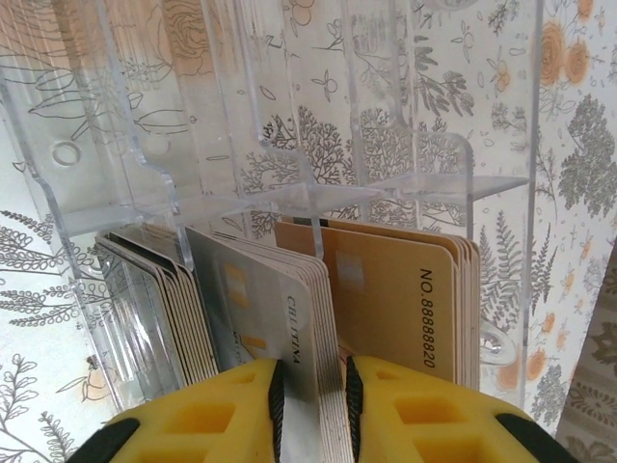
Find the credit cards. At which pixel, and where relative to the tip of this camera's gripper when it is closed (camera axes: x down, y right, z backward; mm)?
[289,318], offset (-16, -6, 8)

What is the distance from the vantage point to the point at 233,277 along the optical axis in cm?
10.1

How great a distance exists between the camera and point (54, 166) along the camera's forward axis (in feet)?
0.386

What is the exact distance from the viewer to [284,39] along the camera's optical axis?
0.151m

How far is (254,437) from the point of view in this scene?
5.9cm

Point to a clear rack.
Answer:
(434, 145)

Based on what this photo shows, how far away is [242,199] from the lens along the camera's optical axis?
0.504ft

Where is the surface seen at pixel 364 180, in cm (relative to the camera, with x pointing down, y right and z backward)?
(-2.5, 2.6, -18.7)

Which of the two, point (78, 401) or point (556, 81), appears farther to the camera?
point (556, 81)

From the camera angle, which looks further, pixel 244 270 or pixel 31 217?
pixel 31 217

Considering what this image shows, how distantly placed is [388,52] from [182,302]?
0.151 meters

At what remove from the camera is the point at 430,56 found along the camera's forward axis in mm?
195

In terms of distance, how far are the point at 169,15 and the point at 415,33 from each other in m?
0.119

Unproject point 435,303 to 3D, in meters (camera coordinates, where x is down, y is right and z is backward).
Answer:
(0.016, 0.028, -0.085)

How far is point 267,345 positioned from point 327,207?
0.081 meters

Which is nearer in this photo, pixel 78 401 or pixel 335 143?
pixel 78 401

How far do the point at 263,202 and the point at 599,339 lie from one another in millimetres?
468

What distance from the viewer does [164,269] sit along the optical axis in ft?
0.311

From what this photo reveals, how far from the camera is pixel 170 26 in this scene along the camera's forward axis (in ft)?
0.419
